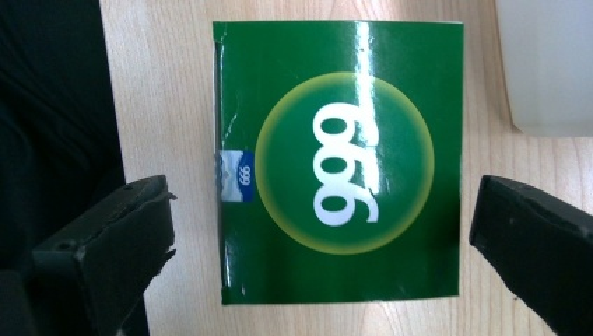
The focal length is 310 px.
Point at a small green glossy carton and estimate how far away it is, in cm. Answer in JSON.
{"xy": [340, 90], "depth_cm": 8.8}
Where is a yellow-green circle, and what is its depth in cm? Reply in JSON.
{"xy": [322, 80], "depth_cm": 8.8}
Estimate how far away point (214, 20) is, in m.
0.159
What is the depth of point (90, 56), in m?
0.268
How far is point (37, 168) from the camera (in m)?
0.265
